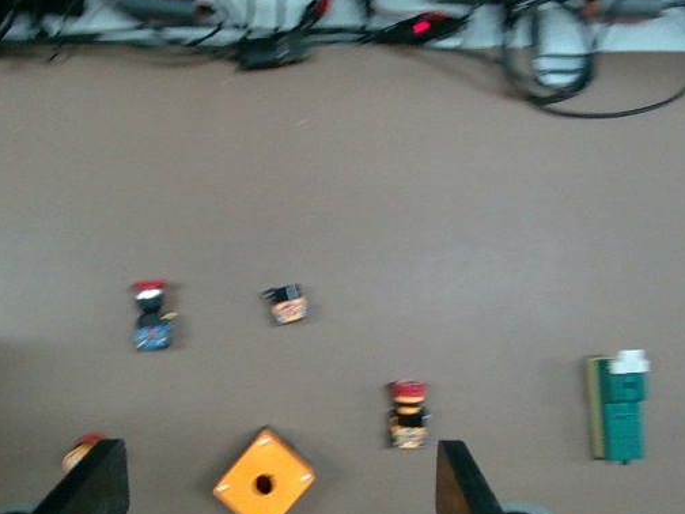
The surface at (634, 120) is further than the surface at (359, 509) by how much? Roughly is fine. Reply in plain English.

The additional distance from the camera to the surface at (634, 120), beyond the surface at (359, 509), is 0.09 metres.

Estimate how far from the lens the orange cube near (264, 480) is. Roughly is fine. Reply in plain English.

The distance between the lens and the orange cube near (264, 480) is 0.55 metres.

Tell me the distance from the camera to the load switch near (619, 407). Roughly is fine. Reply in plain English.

Measured from the camera, the load switch near (619, 407) is 0.62 metres away.

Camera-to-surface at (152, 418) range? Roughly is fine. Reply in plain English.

From the lens, the surface at (152, 418) is about 0.60 metres away.

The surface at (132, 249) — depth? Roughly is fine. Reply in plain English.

The surface at (132, 249) sits 0.62 metres from the camera.

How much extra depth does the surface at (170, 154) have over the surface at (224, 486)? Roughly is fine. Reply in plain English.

The difference in camera distance, the surface at (170, 154) minus the surface at (224, 486), is 0.10 metres.

